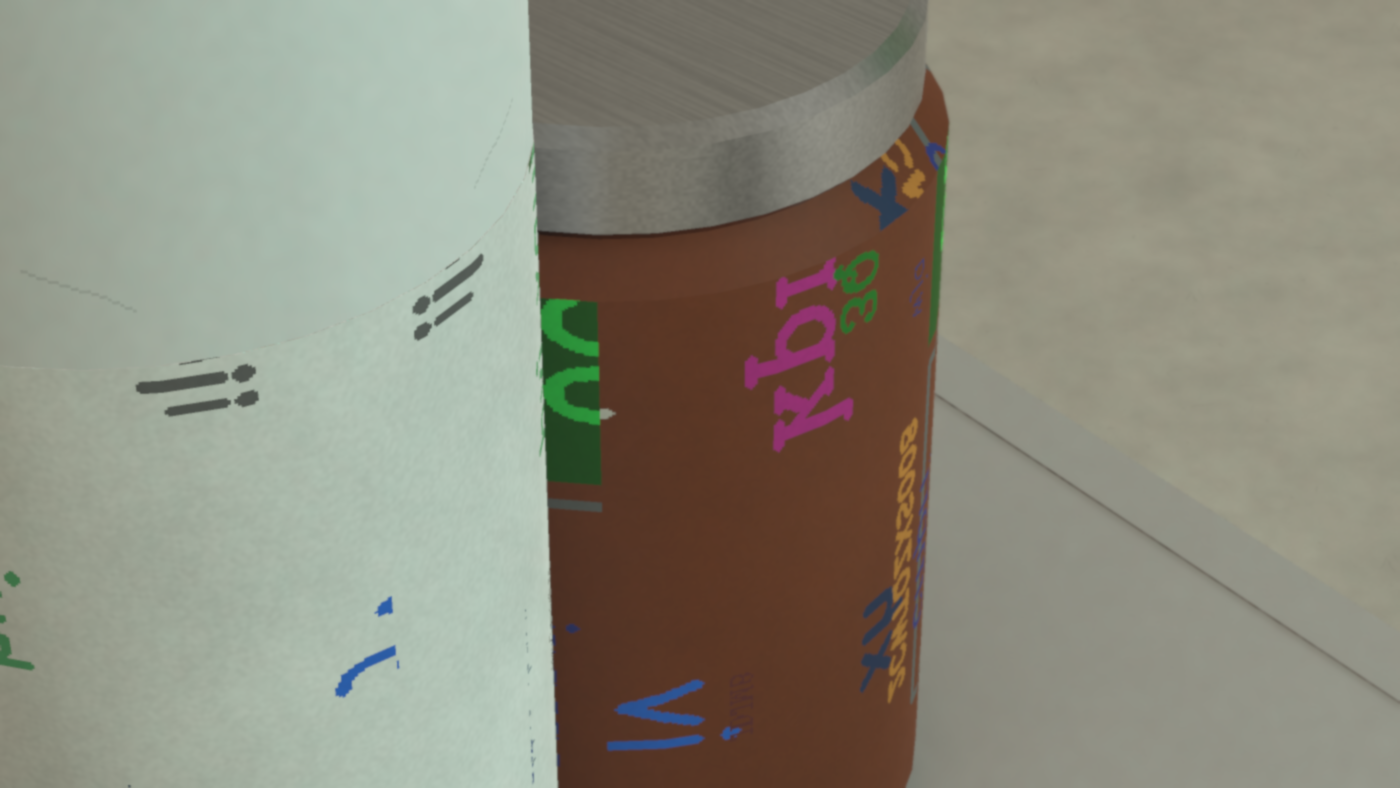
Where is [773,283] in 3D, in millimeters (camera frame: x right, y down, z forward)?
(8, -13, 360)

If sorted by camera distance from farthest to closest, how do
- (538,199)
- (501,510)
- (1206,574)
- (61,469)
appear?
1. (1206,574)
2. (538,199)
3. (501,510)
4. (61,469)

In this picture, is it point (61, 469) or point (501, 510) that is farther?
point (501, 510)

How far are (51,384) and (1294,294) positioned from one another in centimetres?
136.7

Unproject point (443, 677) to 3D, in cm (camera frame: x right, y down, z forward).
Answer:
(-2.6, 2.8, 31.3)

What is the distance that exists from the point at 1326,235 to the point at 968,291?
0.649ft

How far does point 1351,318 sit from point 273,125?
1361 millimetres

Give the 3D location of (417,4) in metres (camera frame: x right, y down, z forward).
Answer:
(-0.024, -0.034, 0.270)

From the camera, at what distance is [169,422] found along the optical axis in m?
0.278

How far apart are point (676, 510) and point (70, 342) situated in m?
0.116

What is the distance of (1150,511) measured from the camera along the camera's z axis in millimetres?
499

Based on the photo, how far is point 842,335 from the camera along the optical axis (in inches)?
14.63

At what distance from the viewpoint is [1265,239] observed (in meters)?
1.634

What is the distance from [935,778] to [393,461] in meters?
0.176

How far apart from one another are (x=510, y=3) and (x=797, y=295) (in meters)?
0.086

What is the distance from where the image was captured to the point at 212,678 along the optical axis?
0.297 metres

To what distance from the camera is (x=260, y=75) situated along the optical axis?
0.262 metres

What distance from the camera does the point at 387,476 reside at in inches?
11.54

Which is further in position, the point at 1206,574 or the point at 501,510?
the point at 1206,574

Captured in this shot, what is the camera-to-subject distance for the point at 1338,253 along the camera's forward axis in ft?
5.327

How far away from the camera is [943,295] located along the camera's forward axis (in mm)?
1593

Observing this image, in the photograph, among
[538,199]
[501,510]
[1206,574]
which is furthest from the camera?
[1206,574]
